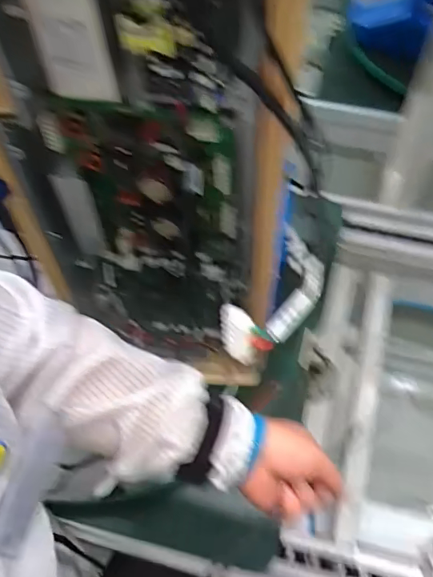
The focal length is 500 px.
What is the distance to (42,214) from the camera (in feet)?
1.707

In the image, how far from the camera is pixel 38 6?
0.354m

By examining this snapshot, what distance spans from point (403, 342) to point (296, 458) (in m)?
1.058

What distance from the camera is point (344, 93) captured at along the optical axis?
120.1cm

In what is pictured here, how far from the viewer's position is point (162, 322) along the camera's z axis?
753mm

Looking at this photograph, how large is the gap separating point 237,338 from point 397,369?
1.165 meters

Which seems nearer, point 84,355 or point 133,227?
point 84,355

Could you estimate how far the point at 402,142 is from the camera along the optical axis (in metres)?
1.289

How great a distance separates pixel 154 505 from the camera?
71.6cm

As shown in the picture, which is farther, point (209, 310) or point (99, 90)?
point (209, 310)

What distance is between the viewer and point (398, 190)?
1.457 meters

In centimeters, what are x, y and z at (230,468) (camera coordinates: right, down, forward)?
(1.3, 16.2, 44.3)

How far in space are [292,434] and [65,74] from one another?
0.362m

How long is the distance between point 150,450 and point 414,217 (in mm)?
836

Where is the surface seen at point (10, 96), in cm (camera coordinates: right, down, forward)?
(-16.1, -15.0, 40.7)

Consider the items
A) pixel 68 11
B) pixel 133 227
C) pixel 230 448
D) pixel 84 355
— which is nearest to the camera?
pixel 68 11

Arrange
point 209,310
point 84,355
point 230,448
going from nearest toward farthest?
point 84,355 < point 230,448 < point 209,310

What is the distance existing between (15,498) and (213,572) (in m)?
0.440

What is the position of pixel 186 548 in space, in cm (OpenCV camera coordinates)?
(-4.2, 37.2, 70.3)

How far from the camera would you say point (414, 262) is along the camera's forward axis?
3.396ft

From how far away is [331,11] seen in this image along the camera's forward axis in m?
1.637

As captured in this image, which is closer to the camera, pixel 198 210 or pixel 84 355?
pixel 84 355

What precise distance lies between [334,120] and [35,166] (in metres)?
0.959
